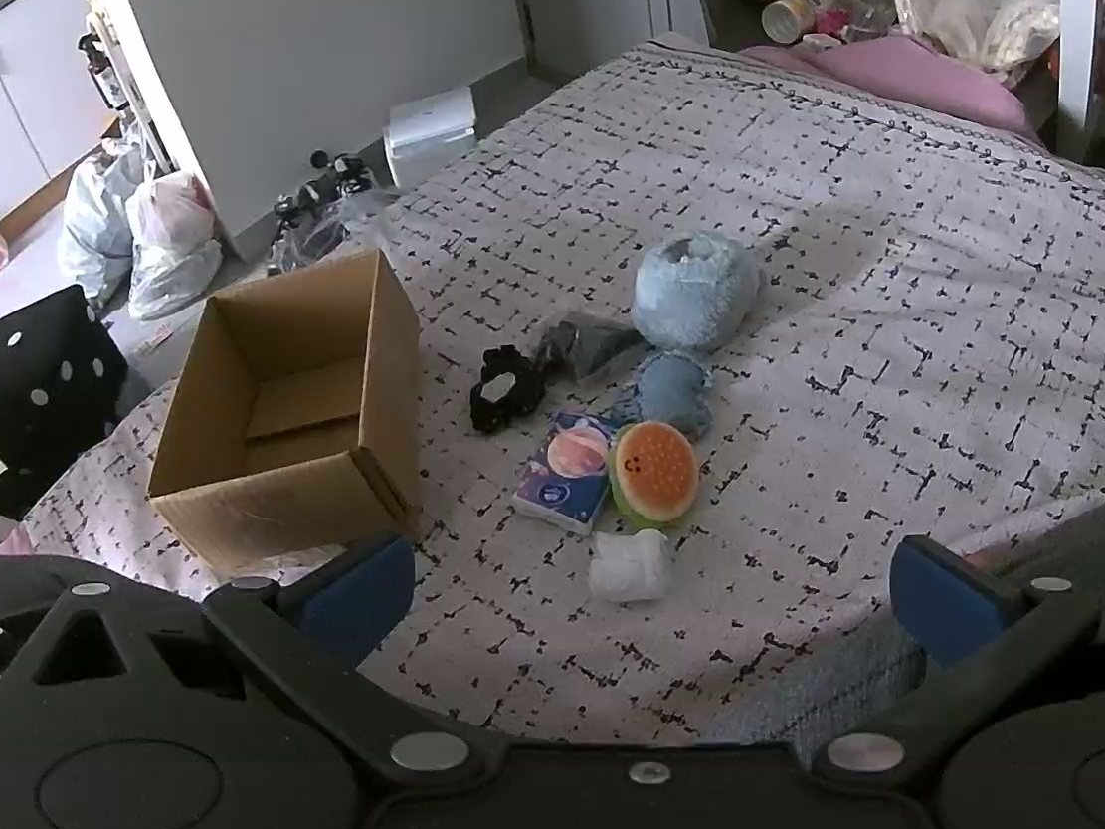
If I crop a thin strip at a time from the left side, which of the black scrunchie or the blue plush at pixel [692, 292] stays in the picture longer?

The blue plush

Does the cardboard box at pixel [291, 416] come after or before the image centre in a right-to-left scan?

After

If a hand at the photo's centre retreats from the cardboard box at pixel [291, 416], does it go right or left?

Right

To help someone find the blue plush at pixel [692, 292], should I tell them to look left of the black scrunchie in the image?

No

